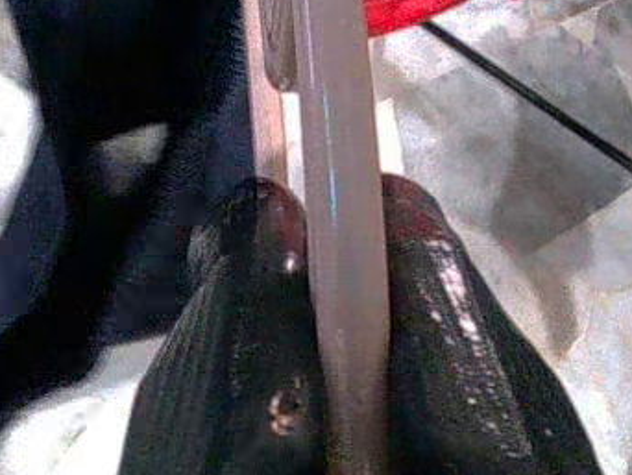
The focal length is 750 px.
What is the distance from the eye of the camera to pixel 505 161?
110.3 cm

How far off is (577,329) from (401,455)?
3.268 ft

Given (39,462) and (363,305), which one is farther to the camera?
(39,462)

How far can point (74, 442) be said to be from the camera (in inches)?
29.73

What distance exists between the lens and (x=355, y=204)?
69mm

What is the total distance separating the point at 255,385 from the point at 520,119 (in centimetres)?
115.3

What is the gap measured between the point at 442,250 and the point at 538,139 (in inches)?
44.44

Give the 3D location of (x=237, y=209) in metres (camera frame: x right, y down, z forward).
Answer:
(-0.008, -0.003, 0.078)

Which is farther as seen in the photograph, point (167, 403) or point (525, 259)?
point (525, 259)

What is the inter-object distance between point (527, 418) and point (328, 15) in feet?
0.13

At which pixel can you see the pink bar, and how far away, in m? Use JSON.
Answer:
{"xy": [337, 333], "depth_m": 0.066}

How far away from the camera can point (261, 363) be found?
0.06 meters

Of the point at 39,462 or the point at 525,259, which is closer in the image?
the point at 39,462

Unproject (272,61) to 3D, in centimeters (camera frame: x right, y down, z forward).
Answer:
(-0.6, -2.4, 10.1)

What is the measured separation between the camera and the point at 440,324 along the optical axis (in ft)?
0.22

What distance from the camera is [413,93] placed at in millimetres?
1125

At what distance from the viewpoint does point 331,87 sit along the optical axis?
0.07 metres

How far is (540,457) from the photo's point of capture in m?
0.06
